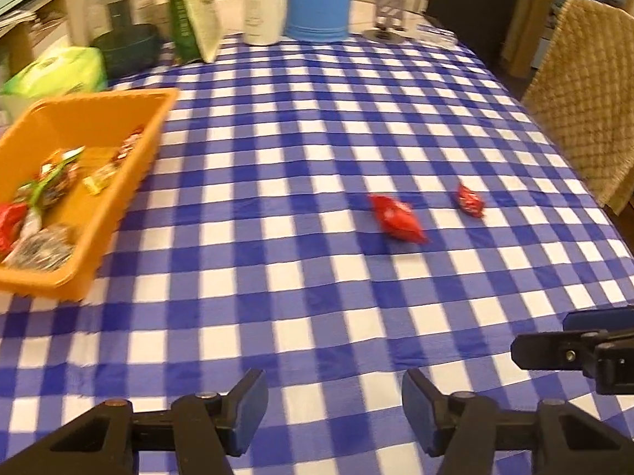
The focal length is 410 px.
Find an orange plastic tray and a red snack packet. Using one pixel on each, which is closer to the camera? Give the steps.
Orange plastic tray: at (97, 121), depth ≈ 39.9 cm
Red snack packet: at (396, 217), depth ≈ 34.9 cm
Comparison: 34.9 < 39.9
Answer: red snack packet
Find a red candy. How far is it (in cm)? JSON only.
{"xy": [470, 203], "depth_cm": 39.6}
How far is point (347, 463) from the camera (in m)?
0.247
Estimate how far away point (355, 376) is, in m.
0.286
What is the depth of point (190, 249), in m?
0.341
